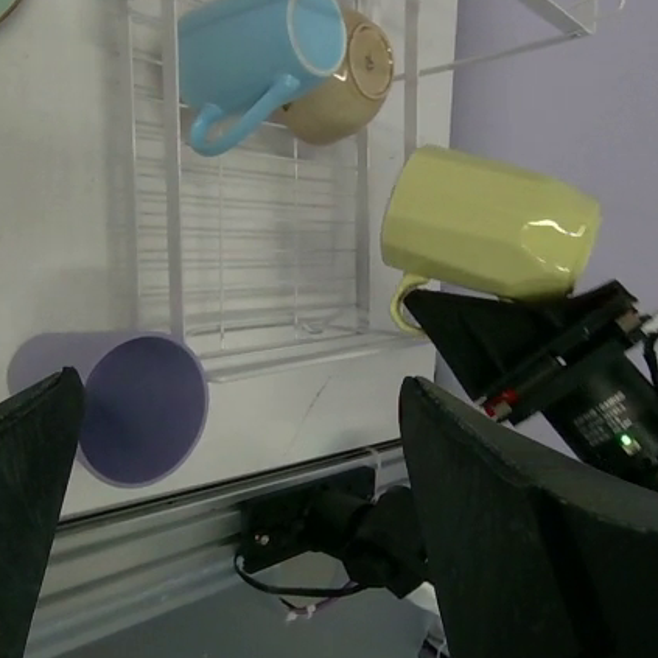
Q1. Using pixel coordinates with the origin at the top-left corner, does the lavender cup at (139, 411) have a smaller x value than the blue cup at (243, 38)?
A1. yes

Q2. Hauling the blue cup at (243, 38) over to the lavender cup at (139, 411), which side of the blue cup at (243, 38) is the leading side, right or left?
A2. left

